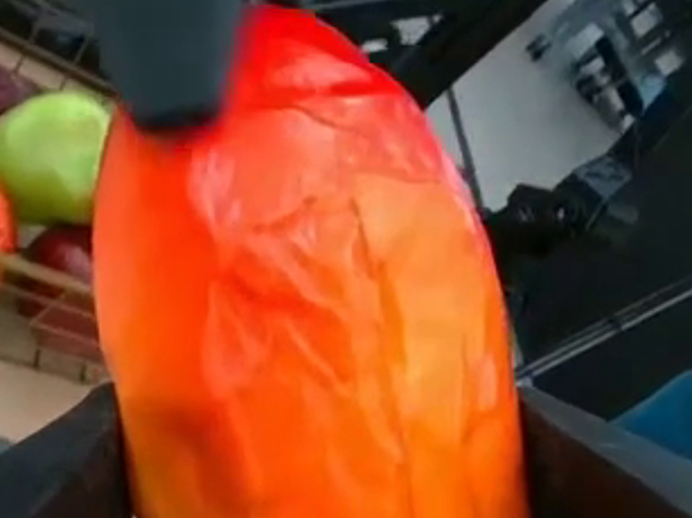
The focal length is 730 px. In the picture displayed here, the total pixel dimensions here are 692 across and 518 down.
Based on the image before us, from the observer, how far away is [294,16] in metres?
0.10

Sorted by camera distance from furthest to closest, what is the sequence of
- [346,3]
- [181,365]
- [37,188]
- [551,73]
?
[551,73] > [346,3] > [37,188] > [181,365]

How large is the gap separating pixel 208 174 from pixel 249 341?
0.02 m

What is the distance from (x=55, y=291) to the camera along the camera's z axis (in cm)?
35.0

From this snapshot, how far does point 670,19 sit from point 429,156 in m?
4.78

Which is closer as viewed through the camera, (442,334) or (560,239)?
(442,334)

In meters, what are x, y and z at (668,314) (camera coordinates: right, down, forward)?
(0.890, 0.158, 2.167)

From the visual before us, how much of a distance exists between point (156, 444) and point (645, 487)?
0.173 feet

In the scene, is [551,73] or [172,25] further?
[551,73]

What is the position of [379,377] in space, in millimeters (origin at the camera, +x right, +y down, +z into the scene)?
(4, 13, 83)

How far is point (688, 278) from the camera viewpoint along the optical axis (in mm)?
2150

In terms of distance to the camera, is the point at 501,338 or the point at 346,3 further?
the point at 346,3

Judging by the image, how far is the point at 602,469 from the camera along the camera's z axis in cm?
8.1

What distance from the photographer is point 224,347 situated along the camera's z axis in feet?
0.27

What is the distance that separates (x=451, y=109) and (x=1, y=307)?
326.4cm

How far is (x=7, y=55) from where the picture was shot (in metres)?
0.49

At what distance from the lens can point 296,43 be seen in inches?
3.85

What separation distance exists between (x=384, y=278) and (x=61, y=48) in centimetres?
49.5

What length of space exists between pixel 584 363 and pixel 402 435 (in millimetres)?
2361

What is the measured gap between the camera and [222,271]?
83mm

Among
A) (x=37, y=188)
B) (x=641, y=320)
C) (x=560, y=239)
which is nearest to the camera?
(x=37, y=188)

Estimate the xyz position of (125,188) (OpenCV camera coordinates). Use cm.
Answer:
(-2.8, -0.9, 9.0)

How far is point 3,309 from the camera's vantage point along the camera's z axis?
38.1 cm
